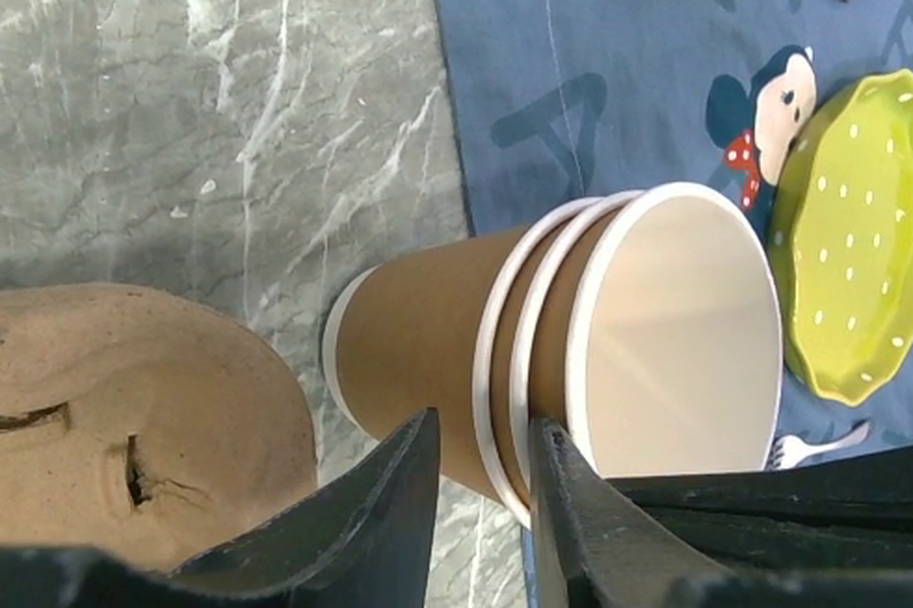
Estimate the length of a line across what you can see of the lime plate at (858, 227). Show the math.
True size ~ 18.4 cm
Edge pixels: (826, 396), (890, 75)
Size in pixels = sqrt((890 - 826)**2 + (396 - 75)**2) = 327 px
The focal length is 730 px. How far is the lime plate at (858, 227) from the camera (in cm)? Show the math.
Depth = focal length * true size / size in pixels = 730 * 18.4 / 327 = 41.1 cm
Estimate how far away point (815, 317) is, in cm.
42.2
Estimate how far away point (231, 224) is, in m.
0.21
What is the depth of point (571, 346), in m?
0.14
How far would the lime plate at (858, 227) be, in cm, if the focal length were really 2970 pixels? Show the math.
Depth = focal length * true size / size in pixels = 2970 * 18.4 / 327 = 167.1 cm
